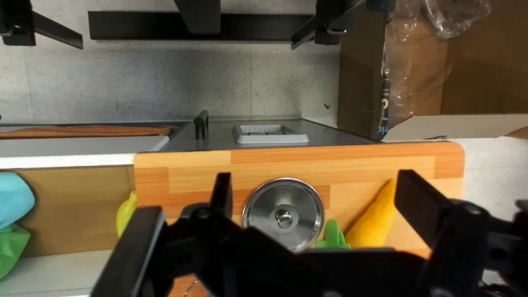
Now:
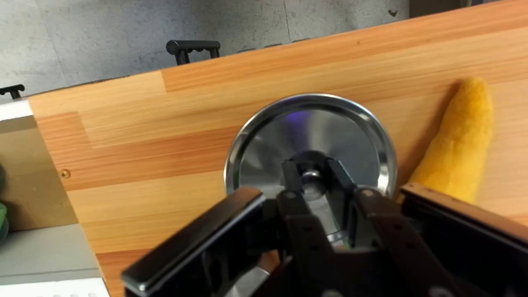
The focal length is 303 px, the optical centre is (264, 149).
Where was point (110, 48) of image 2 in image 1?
[89, 92]
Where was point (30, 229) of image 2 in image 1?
[38, 255]
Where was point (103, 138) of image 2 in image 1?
[180, 186]
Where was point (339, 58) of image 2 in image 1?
[329, 158]
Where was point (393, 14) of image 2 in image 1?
[327, 107]
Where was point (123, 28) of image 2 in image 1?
[107, 77]
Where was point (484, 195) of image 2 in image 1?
[392, 238]
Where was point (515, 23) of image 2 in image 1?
[407, 154]
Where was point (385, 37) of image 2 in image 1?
[352, 151]
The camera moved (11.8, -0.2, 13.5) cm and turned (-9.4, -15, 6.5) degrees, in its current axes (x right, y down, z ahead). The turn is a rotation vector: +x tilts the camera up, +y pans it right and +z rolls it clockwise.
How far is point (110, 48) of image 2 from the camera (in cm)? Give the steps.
In image 1: (89, 92)
Lens distortion: small
With the camera's turn undone = (89, 92) rotated by (9.4, 15, -6.5) degrees = (171, 62)
Shift in x = 171 − 110 = 61 px
Pixels from centre = 171 − 264 = -93 px
Depth = (focal length × move right − pixels from centre × move ahead) ÷ shift = (303 × 11.8 − (-93) × 13.5) ÷ 61 = (3575.4 − (-1255.5)) ÷ 61 = 4830.9 ÷ 61 = 79.2 cm
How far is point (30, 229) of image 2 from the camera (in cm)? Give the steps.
In image 1: (38, 255)
Lens distortion: small
With the camera's turn undone = (38, 255) rotated by (9.4, 15, -6.5) degrees = (158, 208)
Shift in x = 158 − 30 = 128 px
Pixels from centre = 158 − 264 = -106 px
Depth = (focal length × move right − pixels from centre × move ahead) ÷ shift = (303 × 11.8 − (-106) × 13.5) ÷ 128 = (3575.4 − (-1431)) ÷ 128 = 5006.4 ÷ 128 = 39.1 cm
